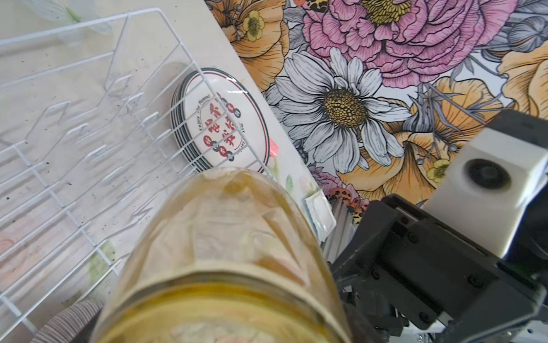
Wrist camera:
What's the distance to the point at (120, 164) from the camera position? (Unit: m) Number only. 0.344
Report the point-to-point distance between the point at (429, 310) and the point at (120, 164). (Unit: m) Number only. 0.350
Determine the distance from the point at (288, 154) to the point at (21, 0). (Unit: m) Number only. 0.545
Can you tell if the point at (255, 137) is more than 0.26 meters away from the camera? yes
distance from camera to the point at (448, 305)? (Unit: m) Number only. 0.216
